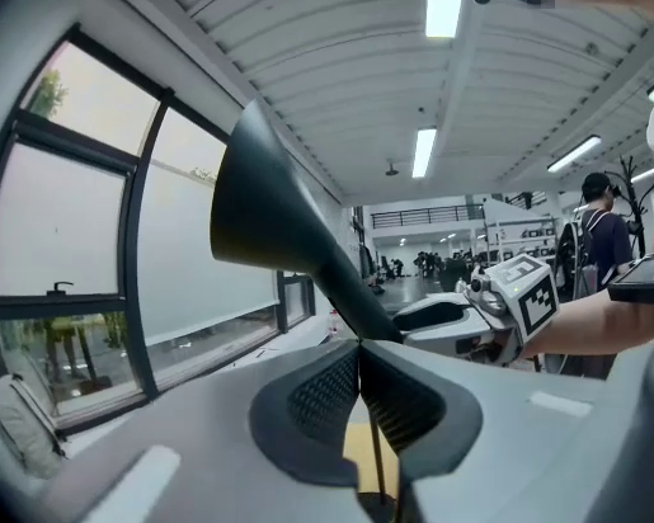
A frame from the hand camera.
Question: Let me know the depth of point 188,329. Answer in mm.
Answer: Point 188,329 sits about 1350 mm away.

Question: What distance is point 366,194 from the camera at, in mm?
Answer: The depth is 4168 mm.

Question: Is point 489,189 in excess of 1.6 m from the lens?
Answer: yep

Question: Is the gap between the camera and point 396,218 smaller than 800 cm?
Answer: yep

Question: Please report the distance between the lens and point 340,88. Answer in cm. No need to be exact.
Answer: About 143 cm.

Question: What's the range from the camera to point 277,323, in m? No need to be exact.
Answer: The depth is 2.47 m.

